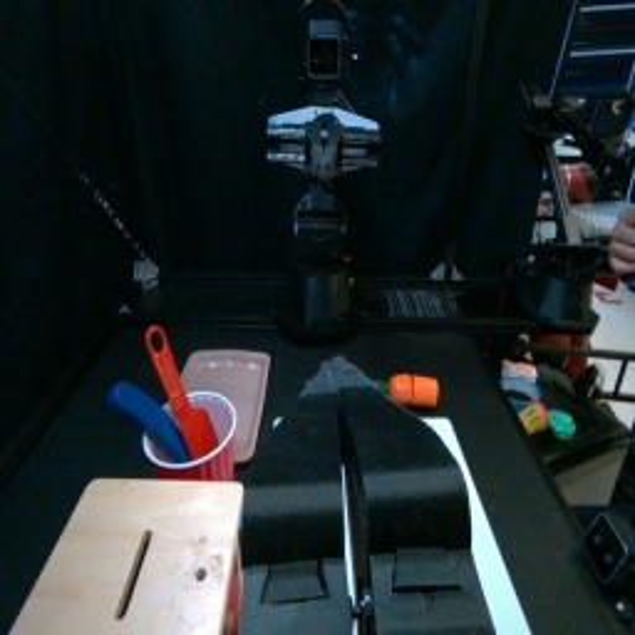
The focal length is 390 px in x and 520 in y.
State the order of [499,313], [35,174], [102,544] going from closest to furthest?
[102,544] → [35,174] → [499,313]

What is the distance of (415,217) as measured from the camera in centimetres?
82.4

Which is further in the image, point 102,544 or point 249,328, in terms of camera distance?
point 249,328

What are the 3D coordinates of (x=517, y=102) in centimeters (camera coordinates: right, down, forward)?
(38.8, -31.4, 74.6)

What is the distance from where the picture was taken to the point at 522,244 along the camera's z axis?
0.819 m

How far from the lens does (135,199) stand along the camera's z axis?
2.644ft

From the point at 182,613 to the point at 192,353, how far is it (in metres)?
0.431

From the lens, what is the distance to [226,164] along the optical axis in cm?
81.2

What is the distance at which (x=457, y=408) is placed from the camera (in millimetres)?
563

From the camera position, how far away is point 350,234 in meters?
0.843

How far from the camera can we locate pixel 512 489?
45.7 cm

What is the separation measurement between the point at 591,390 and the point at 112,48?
107.9 centimetres

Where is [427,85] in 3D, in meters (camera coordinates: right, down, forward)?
(0.213, -0.336, 0.742)

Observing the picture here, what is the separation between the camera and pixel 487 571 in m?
0.384

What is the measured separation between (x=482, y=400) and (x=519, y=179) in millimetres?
403

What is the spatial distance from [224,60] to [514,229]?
64.4cm

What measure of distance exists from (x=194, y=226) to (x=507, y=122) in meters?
0.671

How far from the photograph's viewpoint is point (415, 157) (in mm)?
786

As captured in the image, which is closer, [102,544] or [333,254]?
[102,544]

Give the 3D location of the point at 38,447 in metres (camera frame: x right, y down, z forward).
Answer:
(-0.379, 0.132, 0.520)

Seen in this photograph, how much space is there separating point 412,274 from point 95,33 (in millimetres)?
708

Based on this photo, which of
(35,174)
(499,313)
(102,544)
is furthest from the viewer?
(499,313)

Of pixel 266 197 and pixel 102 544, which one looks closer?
pixel 102 544
